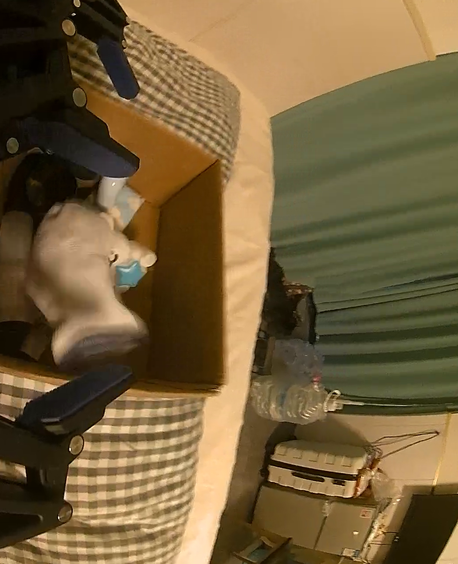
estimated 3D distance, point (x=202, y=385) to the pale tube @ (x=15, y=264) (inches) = 6.9
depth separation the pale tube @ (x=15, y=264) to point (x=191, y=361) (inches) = 2.5
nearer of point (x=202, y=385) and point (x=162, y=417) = point (x=202, y=385)
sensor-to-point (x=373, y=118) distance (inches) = 26.1
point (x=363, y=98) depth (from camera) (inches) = 23.8
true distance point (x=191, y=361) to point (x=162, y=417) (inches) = 4.3
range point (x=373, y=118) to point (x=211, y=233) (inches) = 31.0
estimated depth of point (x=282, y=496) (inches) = 54.3
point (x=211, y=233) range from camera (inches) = 9.8
